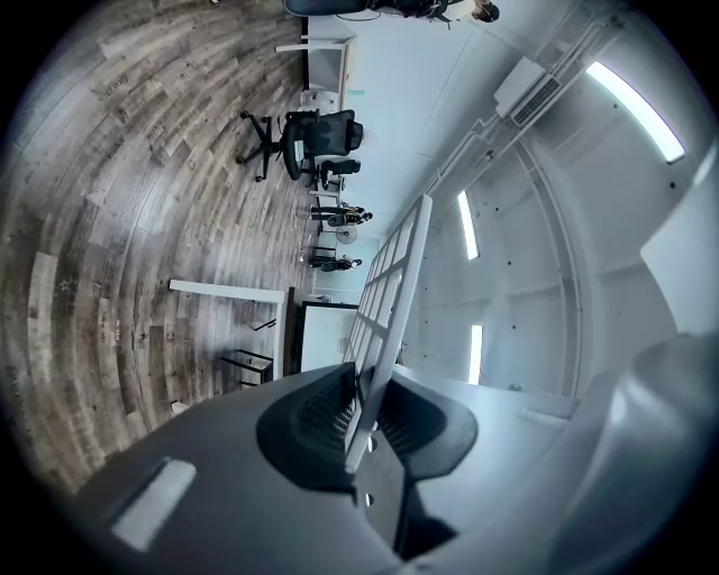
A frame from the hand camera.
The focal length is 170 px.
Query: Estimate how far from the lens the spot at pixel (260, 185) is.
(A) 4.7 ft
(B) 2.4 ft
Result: A
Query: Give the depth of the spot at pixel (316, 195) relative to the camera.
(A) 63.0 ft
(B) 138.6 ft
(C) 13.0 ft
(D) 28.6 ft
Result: C
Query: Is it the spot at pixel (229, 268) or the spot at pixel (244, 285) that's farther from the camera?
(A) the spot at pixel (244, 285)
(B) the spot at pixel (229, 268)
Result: A
